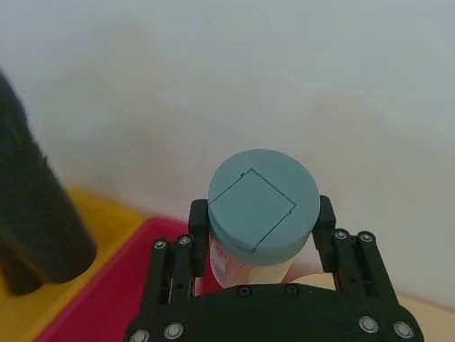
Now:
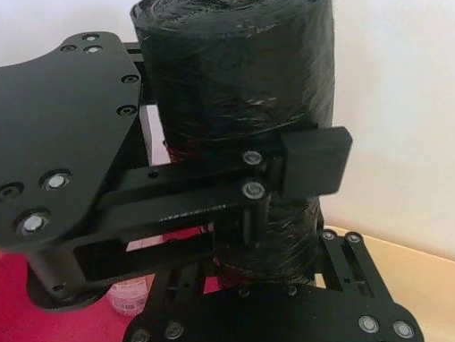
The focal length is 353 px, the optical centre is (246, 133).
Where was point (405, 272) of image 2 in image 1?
hidden
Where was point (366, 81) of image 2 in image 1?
[346, 166]
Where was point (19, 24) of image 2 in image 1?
[100, 121]
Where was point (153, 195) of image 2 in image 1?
on the gripper
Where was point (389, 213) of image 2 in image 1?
hidden
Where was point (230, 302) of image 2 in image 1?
on the gripper
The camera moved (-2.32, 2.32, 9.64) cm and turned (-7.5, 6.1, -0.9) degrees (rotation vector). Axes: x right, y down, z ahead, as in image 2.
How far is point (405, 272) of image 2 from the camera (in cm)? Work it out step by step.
Same point in image 1: hidden, so can't triangulate
Depth ~ 28.4 cm
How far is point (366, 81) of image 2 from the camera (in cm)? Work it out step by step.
Same point in image 1: (346, 166)
Lens distortion: small
With the camera's turn undone = (346, 166) rotated by (7.5, -6.1, 0.9) degrees = (306, 121)
Shift in x = 306 - 366 = -60 px
Pixels from centre = 306 - 246 = 60 px
Depth = (focal length * move right - pixels from centre * move ahead) / shift = (353 * (-2.32) - 60 * 9.64) / (-60) = (-818.96 - 578.4) / (-60) = -1397.36 / (-60) = 23.3 cm
